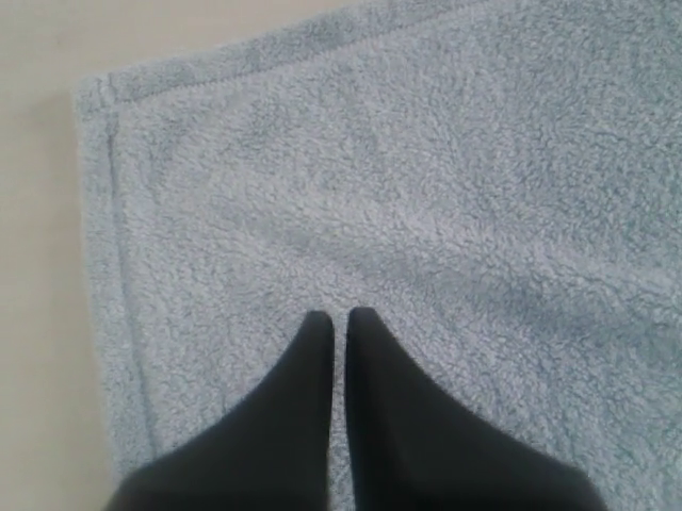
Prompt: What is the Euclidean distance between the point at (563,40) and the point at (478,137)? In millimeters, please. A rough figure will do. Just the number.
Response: 52

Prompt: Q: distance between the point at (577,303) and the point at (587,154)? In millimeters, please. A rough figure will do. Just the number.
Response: 58

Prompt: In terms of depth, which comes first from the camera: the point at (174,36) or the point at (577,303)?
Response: point at (577,303)

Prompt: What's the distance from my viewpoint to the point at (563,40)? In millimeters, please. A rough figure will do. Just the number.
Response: 214

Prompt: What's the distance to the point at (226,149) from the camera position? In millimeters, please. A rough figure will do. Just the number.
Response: 230

